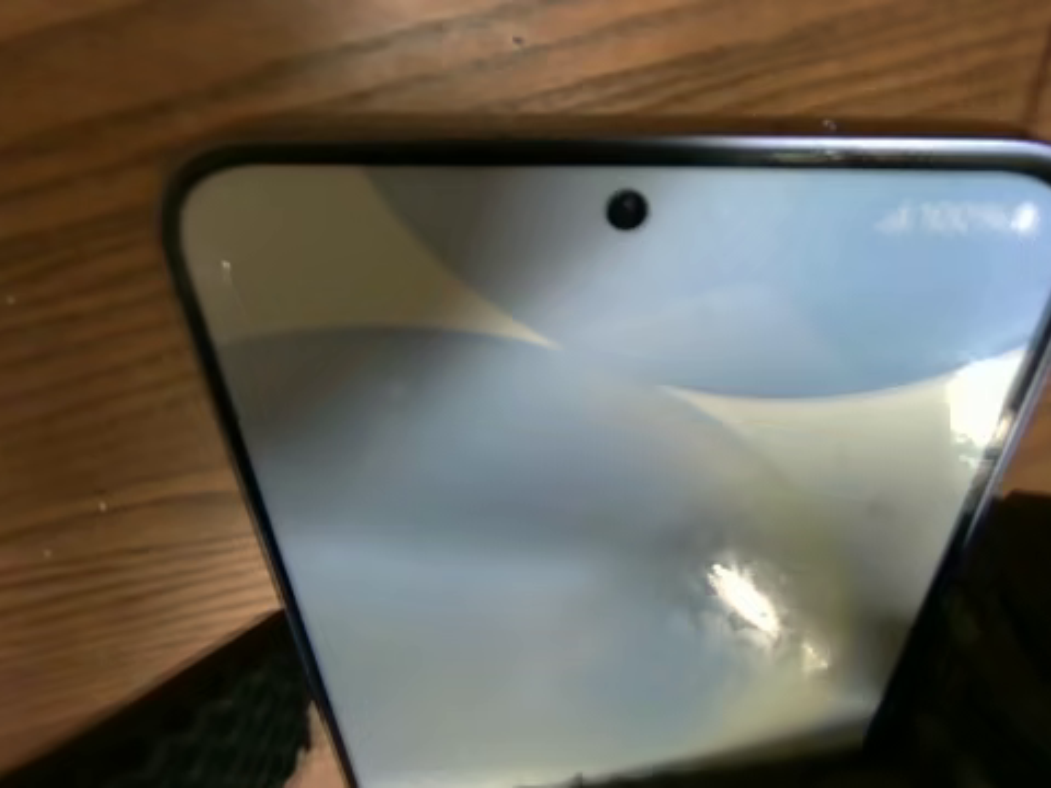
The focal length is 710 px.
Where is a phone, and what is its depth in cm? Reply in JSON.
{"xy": [622, 375], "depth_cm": 6.9}
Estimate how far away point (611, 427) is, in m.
0.072
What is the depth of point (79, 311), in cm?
16.8
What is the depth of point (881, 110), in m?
0.217
